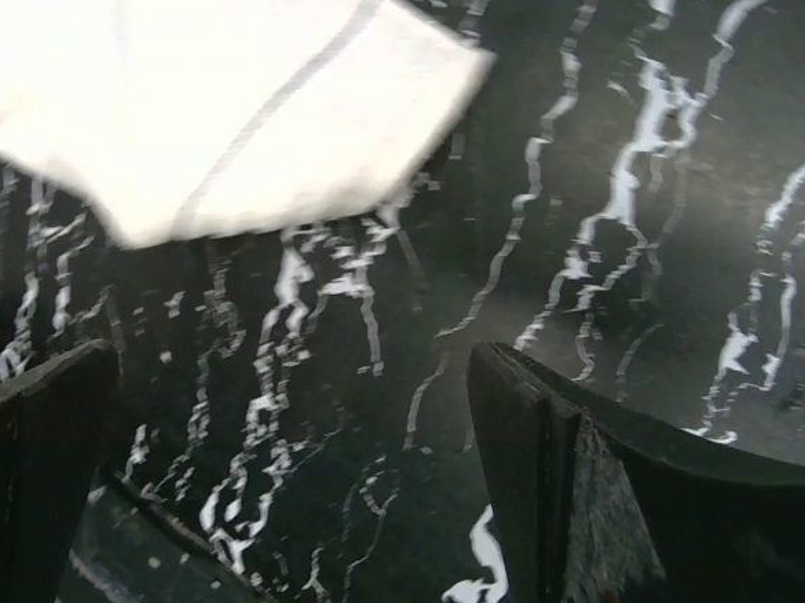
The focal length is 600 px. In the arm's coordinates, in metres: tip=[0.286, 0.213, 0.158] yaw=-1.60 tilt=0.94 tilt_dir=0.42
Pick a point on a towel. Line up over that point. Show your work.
Towel: at (223, 88)
Going straight down, the gripper lands at: (460, 304)
Offset right in the image ≈ -0.105 m
Offset up in the image ≈ 0.102 m
Image right, in the arm's axes = (cos(yaw), sin(yaw)) = (cos(-1.60), sin(-1.60)) = (-0.029, -1.000)
Image up, in the arm's axes = (-sin(yaw), cos(yaw)) = (1.000, -0.029)
Move = offset right × image right + offset up × image up = -0.105 × (-0.029, -1.000) + 0.102 × (1.000, -0.029) = (0.105, 0.102) m
Goal = tip + move = (0.286, 0.213) + (0.105, 0.102) = (0.391, 0.315) m
Length of the move = √(0.105² + 0.102²) = 0.146 m
Lined up before the move (within 0.02 m)? 0.146 ≥ 0.02, so no
